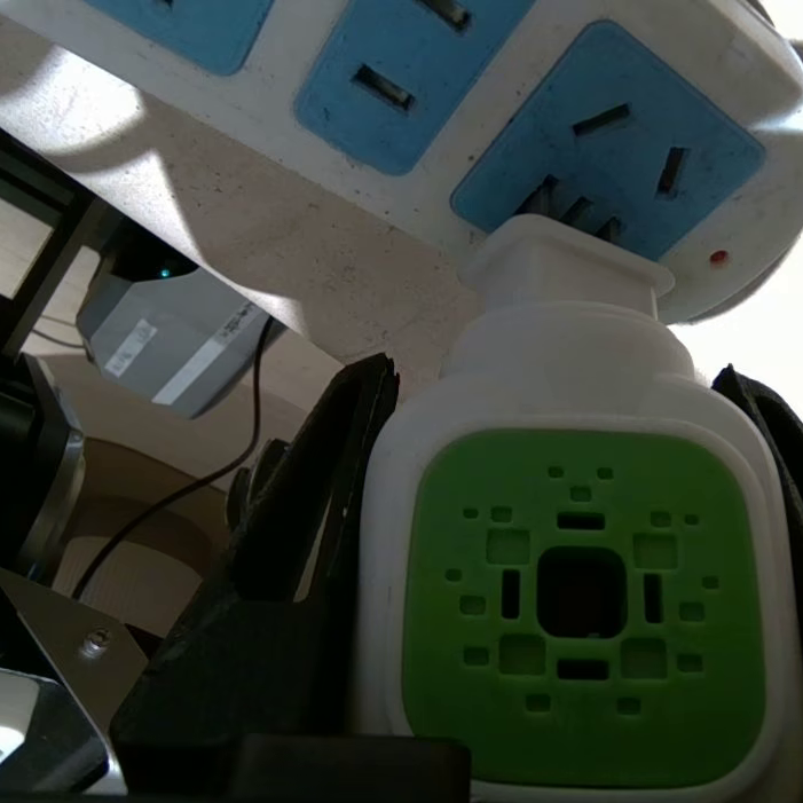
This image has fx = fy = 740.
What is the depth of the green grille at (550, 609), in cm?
8.0
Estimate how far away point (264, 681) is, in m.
0.07
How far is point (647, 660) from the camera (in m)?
0.08
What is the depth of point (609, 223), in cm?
13.0
